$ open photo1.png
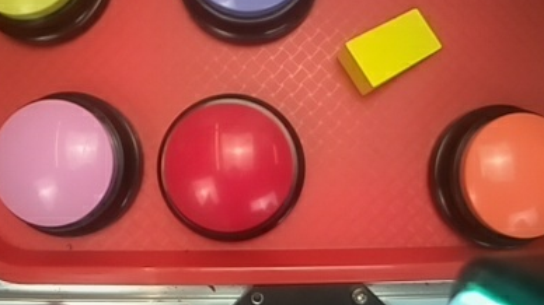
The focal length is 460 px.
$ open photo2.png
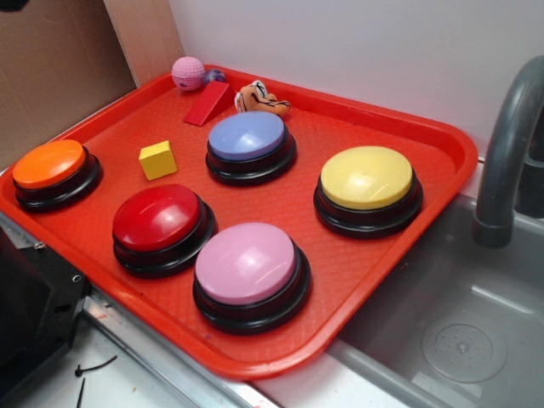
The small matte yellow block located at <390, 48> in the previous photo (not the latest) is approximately 3.1 cm in width.
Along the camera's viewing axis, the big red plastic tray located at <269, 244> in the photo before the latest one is 28.2 cm out.
